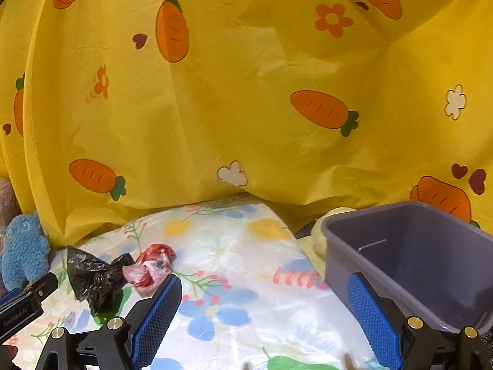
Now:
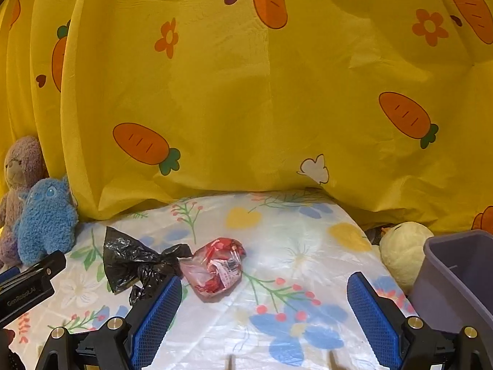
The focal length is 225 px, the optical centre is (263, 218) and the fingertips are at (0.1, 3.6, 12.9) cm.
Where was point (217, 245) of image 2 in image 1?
[148, 250]
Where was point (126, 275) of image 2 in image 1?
[87, 284]
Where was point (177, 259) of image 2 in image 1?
[122, 266]
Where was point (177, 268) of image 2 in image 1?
[121, 272]
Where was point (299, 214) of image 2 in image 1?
[224, 216]
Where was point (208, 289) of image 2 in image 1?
[141, 284]
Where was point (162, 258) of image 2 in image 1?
[111, 266]
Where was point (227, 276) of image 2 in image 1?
[156, 272]
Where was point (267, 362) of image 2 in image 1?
[185, 338]
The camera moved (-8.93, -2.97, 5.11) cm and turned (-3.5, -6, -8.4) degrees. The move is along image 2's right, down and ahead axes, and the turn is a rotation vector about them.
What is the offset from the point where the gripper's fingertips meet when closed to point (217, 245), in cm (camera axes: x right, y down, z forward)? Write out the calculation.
Same point in image 1: (148, 250)
Lens distortion: too large to triangulate
Depth by eye ≈ 28.5 cm
Right of the camera = (x − centre x) × depth / focal length = (217 − 263) × 28.5 / 225 = -5.8 cm
Down from the camera = (y − centre y) × depth / focal length = (245 − 218) × 28.5 / 225 = 3.4 cm
From the fingertips = (right, down, depth) − fingertips = (-5.8, 3.4, 28.5) − (0.1, 3.6, 12.9) = (-5.9, -0.2, 15.6) cm
Between the fingers? no
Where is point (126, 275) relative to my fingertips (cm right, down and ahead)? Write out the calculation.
Same point in image 1: (87, 284)
Lens distortion: too large to triangulate
Depth by eye ≈ 27.9 cm
Right of the camera ≈ -20.1 cm
Down from the camera ≈ 8.4 cm
From the fingertips = (right, down, depth) − fingertips = (-20.1, 8.4, 27.9) − (0.1, 3.6, 12.9) = (-20.2, 4.8, 15.0) cm
Between the fingers? no
